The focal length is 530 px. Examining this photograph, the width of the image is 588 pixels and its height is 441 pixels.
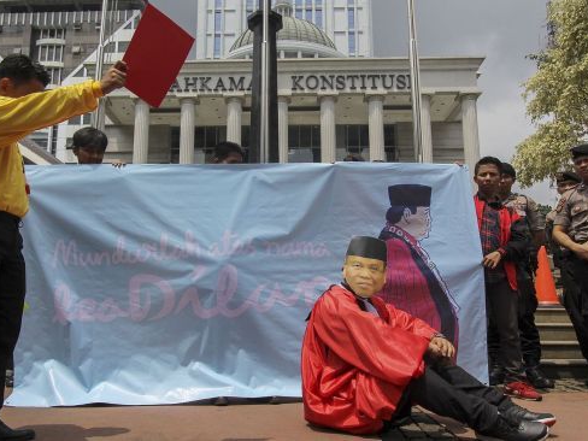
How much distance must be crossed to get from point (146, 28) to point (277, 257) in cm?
175

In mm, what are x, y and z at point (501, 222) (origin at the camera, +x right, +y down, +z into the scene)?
(1651, 14, 4311)

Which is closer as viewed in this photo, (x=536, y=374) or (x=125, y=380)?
(x=125, y=380)

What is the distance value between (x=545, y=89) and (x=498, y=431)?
17.5 meters

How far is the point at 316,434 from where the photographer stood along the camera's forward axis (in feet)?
9.07

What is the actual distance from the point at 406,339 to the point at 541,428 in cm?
72

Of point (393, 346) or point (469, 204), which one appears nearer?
point (393, 346)

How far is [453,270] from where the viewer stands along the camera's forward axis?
3891 millimetres

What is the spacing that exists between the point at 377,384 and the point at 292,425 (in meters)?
0.63

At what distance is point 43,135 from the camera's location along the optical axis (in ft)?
180

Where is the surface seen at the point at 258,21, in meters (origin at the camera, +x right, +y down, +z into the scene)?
(-0.40, -2.22, 5.87)

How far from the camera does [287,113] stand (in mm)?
35186

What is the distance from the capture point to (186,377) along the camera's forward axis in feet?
11.6

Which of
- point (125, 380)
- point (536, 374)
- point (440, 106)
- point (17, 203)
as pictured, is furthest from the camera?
point (440, 106)

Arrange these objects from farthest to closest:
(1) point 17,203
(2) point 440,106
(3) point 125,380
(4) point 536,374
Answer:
(2) point 440,106 → (4) point 536,374 → (3) point 125,380 → (1) point 17,203

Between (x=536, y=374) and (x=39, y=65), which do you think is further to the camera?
(x=536, y=374)

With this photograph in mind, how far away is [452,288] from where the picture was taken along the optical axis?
3.86 m

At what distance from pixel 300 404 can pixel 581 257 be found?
8.18ft

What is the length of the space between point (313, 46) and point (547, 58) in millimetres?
33062

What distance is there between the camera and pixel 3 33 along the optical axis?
215ft

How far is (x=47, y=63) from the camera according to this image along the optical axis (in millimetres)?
63700

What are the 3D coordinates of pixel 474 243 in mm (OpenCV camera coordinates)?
(1313, 171, 3945)

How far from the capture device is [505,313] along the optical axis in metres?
4.07
